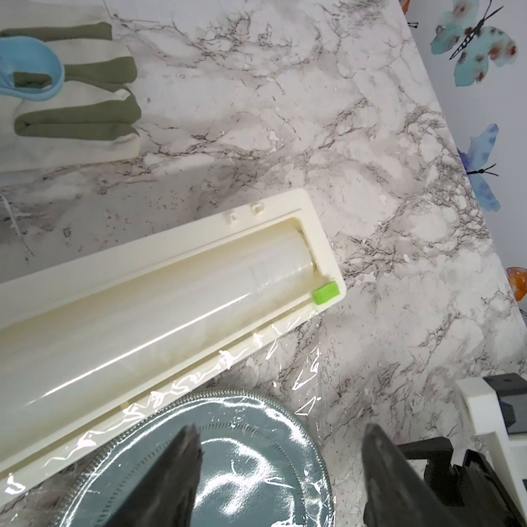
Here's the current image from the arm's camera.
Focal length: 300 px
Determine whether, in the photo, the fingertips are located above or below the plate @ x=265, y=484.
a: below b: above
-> b
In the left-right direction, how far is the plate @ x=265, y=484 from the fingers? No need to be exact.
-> left by 1 centimeter
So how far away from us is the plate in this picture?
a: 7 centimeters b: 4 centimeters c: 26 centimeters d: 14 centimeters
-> c
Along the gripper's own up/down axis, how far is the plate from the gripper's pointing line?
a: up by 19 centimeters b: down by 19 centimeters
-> b
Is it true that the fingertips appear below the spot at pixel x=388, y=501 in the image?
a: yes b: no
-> b
